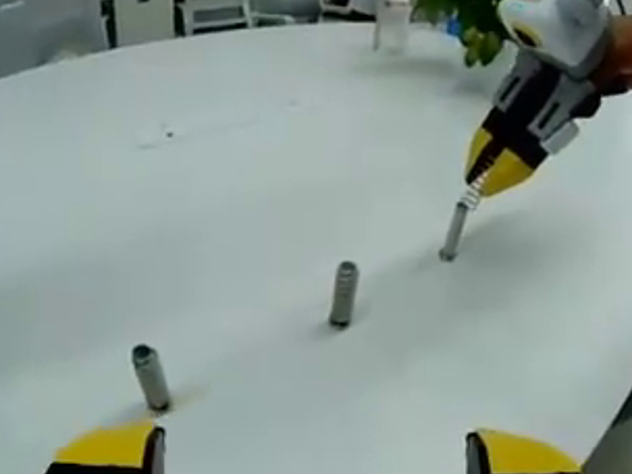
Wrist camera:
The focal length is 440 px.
> How far away from the viewer does the spot at pixel <603, 177> sit? Round it.
59 centimetres
> Which is nearer in depth, the spot at pixel <171, 358> or the spot at pixel <109, 140>?
the spot at pixel <171, 358>
> With the spot at pixel <414, 410> as zero, what's the depth of the spot at pixel <608, 198>? Round it.
26 centimetres
> Estimate the camera's range to the spot at pixel <279, 34>. Round it.
114 centimetres
> Range to the spot at pixel <102, 258>? Round it.
37 centimetres
> Report the point-to-point distance between the spot at pixel <279, 34> and the spot at pixel <102, 258>. Round it.
97 centimetres
> If you stretched a string from the spot at pixel <171, 358> straight to the spot at pixel <414, 410>, how long would it be? Round it.
17 centimetres
